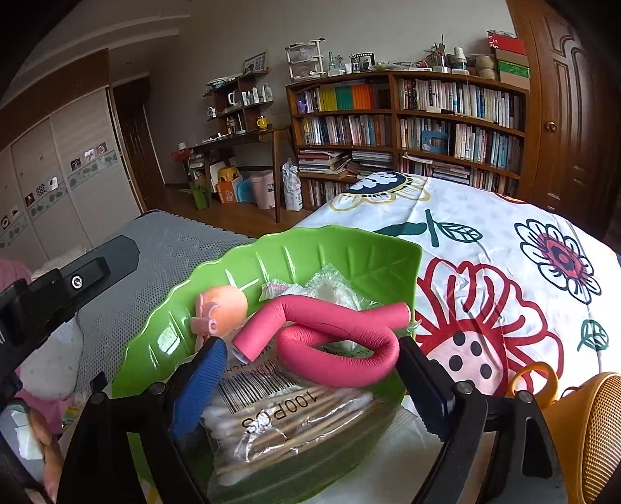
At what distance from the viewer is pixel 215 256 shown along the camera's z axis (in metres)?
0.856

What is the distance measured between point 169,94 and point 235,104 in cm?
191.0

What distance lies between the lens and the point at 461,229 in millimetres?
241

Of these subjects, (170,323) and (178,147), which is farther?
(178,147)

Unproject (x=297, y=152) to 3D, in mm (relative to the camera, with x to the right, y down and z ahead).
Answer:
(-116, -940, 1686)

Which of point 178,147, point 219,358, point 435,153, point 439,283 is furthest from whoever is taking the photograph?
point 178,147

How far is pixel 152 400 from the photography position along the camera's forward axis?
61 mm

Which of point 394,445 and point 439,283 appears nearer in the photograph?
point 394,445

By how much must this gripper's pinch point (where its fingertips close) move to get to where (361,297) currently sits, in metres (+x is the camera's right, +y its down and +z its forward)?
(0.037, -0.018, 0.053)

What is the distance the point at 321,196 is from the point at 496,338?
1.866 meters

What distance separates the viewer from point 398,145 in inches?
49.11

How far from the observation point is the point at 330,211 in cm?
31.1

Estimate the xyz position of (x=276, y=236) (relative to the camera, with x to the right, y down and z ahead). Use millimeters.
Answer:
(-31, -31, 201)

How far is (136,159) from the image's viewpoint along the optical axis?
326.7 cm

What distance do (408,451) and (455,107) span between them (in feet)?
4.937

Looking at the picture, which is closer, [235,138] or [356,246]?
[356,246]

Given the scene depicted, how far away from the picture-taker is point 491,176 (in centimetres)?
101.0

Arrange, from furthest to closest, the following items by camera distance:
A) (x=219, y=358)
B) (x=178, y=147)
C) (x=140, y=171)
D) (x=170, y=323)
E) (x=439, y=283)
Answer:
(x=140, y=171)
(x=178, y=147)
(x=439, y=283)
(x=170, y=323)
(x=219, y=358)

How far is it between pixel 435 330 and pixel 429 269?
0.066m

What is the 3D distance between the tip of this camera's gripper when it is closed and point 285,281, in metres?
0.085

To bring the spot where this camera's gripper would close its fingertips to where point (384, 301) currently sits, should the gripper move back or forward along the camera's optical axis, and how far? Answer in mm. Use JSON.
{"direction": "forward", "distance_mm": 40}

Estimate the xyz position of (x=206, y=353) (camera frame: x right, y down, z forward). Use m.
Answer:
(-0.046, 0.035, 0.092)

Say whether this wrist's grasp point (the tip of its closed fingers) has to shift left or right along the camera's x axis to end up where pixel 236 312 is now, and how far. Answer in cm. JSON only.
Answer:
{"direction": "left", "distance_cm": 5.2}

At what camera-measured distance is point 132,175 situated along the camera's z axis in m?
2.143

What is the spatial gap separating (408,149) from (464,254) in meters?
1.323

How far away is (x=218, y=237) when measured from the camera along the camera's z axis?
99.4cm

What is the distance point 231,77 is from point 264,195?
4.339 ft
